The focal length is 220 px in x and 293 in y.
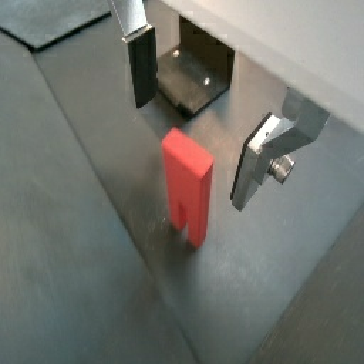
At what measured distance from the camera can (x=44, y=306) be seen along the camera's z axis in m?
0.15

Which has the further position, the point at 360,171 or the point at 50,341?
the point at 360,171

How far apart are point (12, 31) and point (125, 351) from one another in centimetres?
46.8

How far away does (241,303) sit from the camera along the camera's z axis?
0.699 feet

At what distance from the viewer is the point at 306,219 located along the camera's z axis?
9.70 inches

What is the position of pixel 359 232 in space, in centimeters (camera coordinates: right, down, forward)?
(17.9, 3.8, 21.7)

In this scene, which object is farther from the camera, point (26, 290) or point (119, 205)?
point (119, 205)

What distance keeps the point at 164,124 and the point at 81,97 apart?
0.15 meters

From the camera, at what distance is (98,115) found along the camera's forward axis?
33.5 cm

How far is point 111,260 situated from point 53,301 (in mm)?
56

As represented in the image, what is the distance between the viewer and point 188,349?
188 millimetres

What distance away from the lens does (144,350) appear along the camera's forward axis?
16.5cm

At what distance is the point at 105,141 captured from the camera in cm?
31.2

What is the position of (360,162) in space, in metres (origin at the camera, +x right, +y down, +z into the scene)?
(0.228, -0.018, 0.275)

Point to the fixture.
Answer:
(196, 78)

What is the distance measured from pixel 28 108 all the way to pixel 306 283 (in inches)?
14.02

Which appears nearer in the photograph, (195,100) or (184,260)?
(184,260)

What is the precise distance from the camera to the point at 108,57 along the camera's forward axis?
40.0 centimetres
